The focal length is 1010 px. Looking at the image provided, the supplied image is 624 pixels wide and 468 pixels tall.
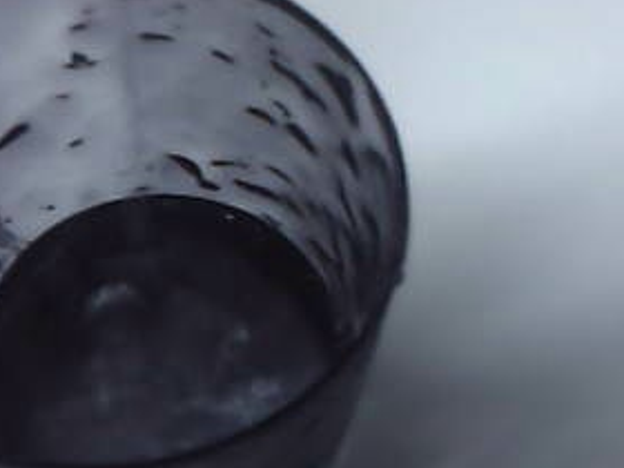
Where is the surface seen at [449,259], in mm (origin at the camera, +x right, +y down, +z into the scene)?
(32, 6, 236)

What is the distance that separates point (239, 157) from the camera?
18.3 centimetres

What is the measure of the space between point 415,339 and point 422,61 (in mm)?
76

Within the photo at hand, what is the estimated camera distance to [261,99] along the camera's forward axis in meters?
0.164

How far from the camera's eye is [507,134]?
0.252 meters

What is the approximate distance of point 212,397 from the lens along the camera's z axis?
20.7 cm

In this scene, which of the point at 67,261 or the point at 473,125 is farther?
the point at 473,125

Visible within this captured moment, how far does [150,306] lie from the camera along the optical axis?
21.1cm

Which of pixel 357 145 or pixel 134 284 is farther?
pixel 134 284

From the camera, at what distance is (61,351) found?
0.205 meters

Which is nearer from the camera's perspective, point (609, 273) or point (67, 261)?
point (67, 261)

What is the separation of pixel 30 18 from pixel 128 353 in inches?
3.15

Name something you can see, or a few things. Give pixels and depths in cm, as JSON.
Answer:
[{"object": "cup", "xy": [143, 322], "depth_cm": 21.1}]

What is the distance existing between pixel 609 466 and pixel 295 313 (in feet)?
0.252

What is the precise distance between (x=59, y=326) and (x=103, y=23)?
0.241 feet

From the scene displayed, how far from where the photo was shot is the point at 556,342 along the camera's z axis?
8.96 inches

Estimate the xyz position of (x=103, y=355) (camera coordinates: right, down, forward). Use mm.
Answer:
(-42, 25, 208)

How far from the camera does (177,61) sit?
0.164 metres
